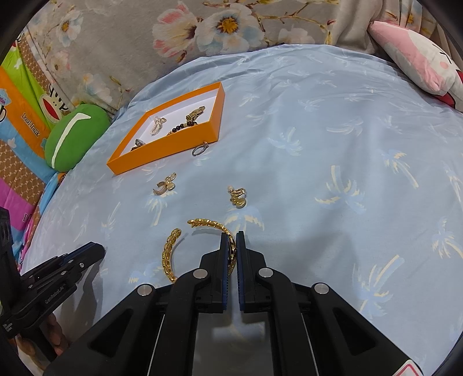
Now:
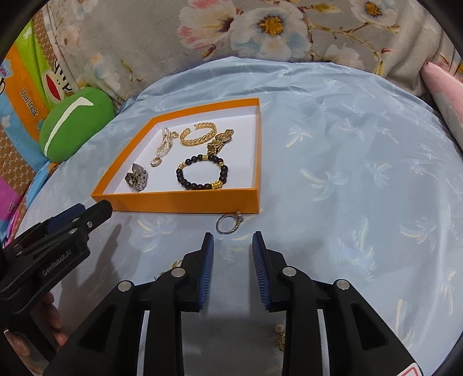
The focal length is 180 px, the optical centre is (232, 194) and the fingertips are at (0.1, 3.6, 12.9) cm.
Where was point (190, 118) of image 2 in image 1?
[173, 107]
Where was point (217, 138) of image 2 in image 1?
[193, 112]
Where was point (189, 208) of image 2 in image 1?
[174, 149]
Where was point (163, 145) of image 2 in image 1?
[155, 127]
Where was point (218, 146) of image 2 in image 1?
[194, 116]
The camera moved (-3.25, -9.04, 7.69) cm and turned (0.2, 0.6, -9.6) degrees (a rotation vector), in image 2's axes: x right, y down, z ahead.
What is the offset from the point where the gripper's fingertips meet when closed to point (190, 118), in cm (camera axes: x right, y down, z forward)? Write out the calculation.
In image 1: (173, 107)
Lens distortion: too large to triangulate
Depth by eye ≈ 30.4 cm
Right of the camera ≈ -7.9 cm
Down from the camera ≈ -14.1 cm
From the fingertips = (right, down, depth) - fingertips = (-7.9, -14.1, 30.4) - (0.1, 3.6, 12.9) = (-8.0, -17.7, 17.5) cm
Is that point where the fingertips would close? no
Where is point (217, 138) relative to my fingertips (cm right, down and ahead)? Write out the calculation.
In image 1: (193, 112)
Lens distortion: too large to triangulate
Depth by eye ≈ 23.7 cm
Right of the camera ≈ -2.1 cm
Down from the camera ≈ -7.7 cm
From the fingertips = (right, down, depth) - fingertips = (-2.1, -7.7, 23.7) - (0.1, 3.6, 12.9) = (-2.2, -11.3, 10.8) cm
Is that point where the fingertips would close? no
